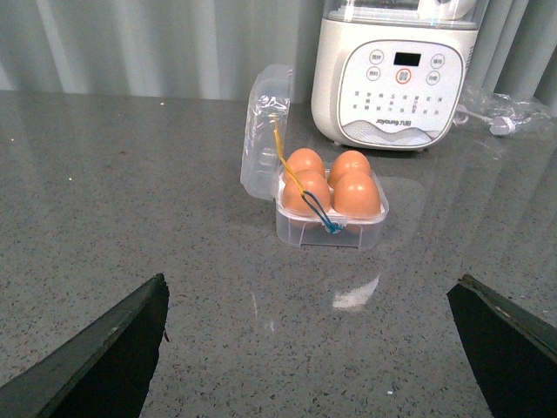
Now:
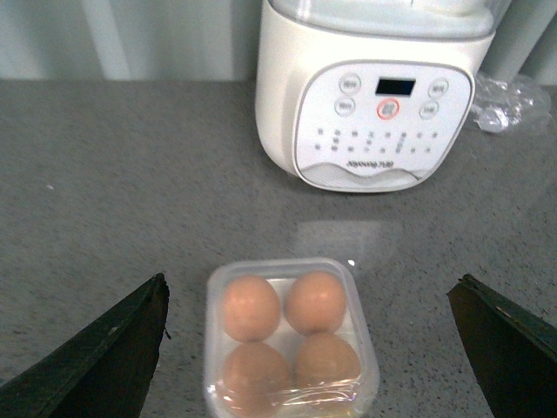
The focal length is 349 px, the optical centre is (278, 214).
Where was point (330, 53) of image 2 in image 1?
[363, 37]
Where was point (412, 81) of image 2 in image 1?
[419, 55]
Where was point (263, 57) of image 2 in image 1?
[319, 54]
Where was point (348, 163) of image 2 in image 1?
[377, 120]
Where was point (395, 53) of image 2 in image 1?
[405, 35]
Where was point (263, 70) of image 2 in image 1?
[319, 62]
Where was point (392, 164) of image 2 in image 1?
[410, 123]
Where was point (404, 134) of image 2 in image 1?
[417, 97]
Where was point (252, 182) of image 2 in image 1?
[306, 146]
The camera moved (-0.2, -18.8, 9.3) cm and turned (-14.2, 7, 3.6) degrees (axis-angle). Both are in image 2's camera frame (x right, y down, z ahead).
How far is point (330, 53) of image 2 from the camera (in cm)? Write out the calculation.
Same point in image 1: (363, 37)
Lens distortion: small
With the camera's turn undone = (363, 37) rotated by (14.2, -7, -3.6) degrees = (314, -89)
Parallax in y = -89 − 53 = -142 px
Pixels from centre = -89 − 214 = -303 px
Depth = (focal length × move down − pixels from centre × move ahead) ÷ parallax = (349 × (-18.8) − (-303) × 9.3) ÷ (-142) = (-6561.2 − (-2817.9)) ÷ (-142) = -3743.3 ÷ (-142) = 26.4 cm
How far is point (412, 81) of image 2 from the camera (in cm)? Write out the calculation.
Same point in image 1: (419, 55)
Lens distortion: small
With the camera's turn undone = (419, 55) rotated by (14.2, -7, -3.6) degrees = (376, -64)
Parallax in y = -64 − 81 = -145 px
Pixels from centre = -64 − 214 = -278 px
Depth = (focal length × move down − pixels from centre × move ahead) ÷ parallax = (349 × (-18.8) − (-278) × 9.3) ÷ (-145) = (-6561.2 − (-2585.4)) ÷ (-145) = -3975.8 ÷ (-145) = 27.4 cm
